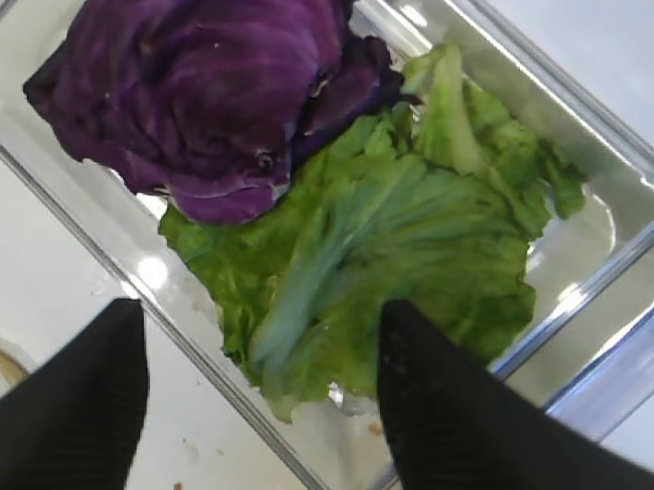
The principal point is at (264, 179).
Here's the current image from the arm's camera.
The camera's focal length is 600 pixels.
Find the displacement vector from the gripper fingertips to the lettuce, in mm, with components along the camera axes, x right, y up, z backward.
(39, 10, -75)

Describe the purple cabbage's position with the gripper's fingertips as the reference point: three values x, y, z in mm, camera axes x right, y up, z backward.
(-16, 70, -75)

